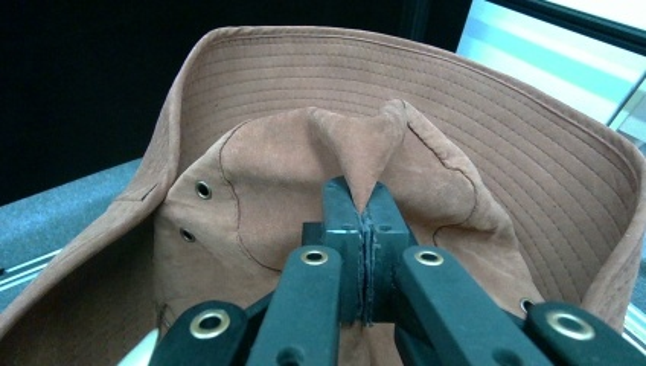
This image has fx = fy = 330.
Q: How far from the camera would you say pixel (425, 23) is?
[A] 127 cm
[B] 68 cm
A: A
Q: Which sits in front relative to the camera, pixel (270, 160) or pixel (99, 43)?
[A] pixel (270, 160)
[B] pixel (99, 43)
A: A
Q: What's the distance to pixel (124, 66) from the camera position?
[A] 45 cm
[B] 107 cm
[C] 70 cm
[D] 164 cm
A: B
